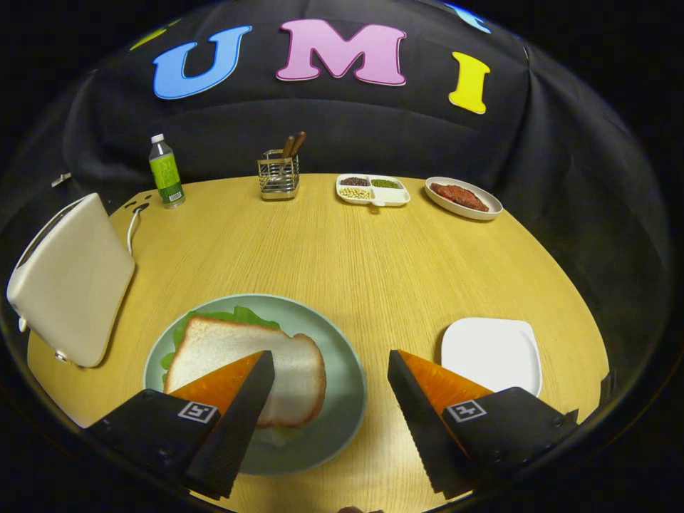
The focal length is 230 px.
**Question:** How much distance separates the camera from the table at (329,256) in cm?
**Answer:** 32.6

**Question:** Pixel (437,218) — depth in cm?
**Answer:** 43.2

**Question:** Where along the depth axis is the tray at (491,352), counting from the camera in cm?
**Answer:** 20.0

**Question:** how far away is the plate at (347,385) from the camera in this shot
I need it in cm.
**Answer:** 16.5

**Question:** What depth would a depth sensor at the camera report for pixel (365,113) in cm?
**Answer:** 52.8

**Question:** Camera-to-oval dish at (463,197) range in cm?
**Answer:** 47.6

